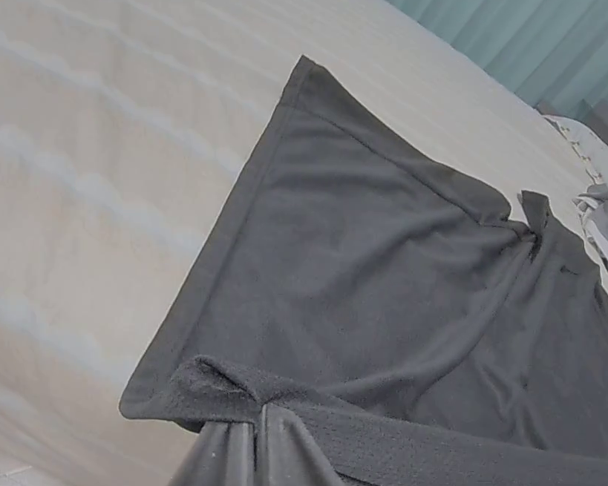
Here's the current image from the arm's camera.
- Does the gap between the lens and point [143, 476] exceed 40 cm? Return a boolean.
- false
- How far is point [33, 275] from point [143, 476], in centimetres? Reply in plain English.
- The straight-line distance between point [33, 275] and point [143, 476] is 14.6 cm.
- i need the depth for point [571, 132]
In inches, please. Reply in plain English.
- In camera coordinates, point [571, 132] has a depth of 53.6 in.
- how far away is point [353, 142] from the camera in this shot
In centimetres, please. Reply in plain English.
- From the lens, point [353, 142] is about 34.9 cm away.
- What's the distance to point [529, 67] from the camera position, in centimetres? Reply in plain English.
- Point [529, 67] is at a depth of 158.7 cm.
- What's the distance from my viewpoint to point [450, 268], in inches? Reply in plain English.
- The distance between the lens and point [450, 268] is 12.2 in.
